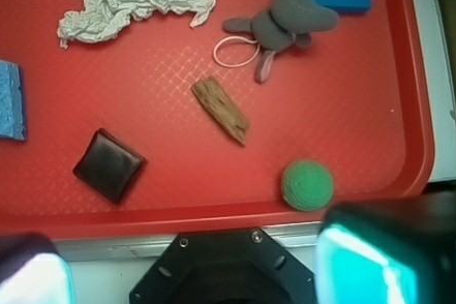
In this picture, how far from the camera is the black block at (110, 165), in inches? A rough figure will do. 10 inches.
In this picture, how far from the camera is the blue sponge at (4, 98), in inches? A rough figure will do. 11 inches.
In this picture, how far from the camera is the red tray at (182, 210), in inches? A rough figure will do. 11 inches.
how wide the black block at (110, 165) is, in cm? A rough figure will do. 4 centimetres.
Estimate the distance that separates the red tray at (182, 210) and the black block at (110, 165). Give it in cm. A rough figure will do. 7 centimetres.
